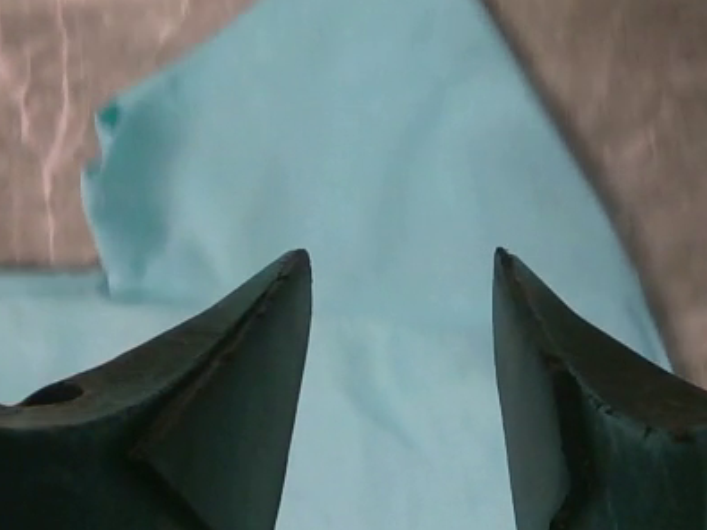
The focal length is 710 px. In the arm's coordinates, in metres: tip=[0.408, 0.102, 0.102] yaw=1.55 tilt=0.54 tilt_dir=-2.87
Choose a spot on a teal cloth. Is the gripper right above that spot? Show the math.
Teal cloth: pixel (364, 124)
Spot straight below the gripper: (456, 150)
Gap right in the picture: about -0.030 m
Gap up in the picture: about 0.007 m
Picture right, in the arm's axes = (cos(yaw), sin(yaw)) = (cos(1.55), sin(1.55)) = (0.021, 1.000)
Picture up, in the arm's axes = (-sin(yaw), cos(yaw)) = (-1.000, 0.021)
Move = gap right * picture right + gap up * picture up = -0.030 * (0.021, 1.000) + 0.007 * (-1.000, 0.021) = (-0.008, -0.030) m
Target = tip + move = (0.408, 0.102) + (-0.008, -0.030) = (0.400, 0.072) m
Length of the move = sqrt((-0.008)^2 + (-0.030)^2) = 0.031 m
Lined up (within 0.02 m)? 0.031 >= 0.02, so no
